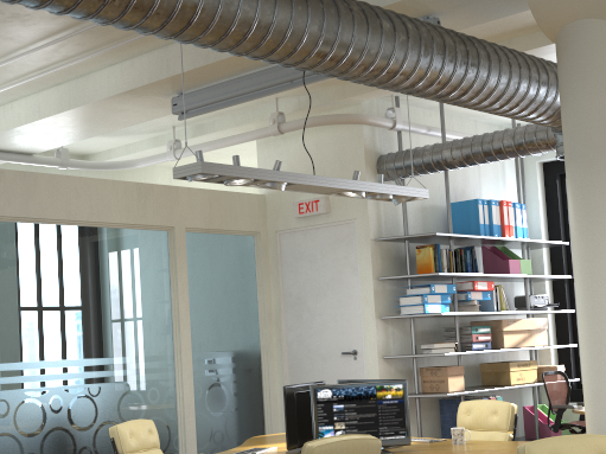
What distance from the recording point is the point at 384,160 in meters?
12.4

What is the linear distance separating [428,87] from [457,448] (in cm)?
284

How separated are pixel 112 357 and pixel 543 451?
20.0 feet

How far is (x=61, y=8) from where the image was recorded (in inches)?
204

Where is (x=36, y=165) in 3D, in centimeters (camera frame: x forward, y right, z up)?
(1404, -363, 85)

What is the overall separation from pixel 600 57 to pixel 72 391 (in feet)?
19.9

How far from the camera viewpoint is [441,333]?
13080mm

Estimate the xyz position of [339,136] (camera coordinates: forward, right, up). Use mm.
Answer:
(12520, 407, 1048)

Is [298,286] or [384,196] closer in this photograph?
[384,196]

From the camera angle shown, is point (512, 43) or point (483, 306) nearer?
point (512, 43)

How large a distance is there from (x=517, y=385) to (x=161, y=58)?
240 inches

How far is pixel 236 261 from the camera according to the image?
503 inches

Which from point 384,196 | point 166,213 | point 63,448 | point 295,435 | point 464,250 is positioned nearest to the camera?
point 295,435

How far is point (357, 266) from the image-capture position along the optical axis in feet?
40.3

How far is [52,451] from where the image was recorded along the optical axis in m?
10.3

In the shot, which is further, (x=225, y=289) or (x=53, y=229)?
(x=225, y=289)

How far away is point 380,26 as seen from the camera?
690 cm

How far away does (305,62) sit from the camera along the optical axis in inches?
259

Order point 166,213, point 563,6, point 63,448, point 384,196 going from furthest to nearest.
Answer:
1. point 166,213
2. point 63,448
3. point 384,196
4. point 563,6

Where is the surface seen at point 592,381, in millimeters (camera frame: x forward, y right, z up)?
(7349, 1925, -1044)

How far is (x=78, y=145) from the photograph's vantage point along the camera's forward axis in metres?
13.9

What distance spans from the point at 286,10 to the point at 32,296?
17.4 feet

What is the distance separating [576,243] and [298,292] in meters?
5.71
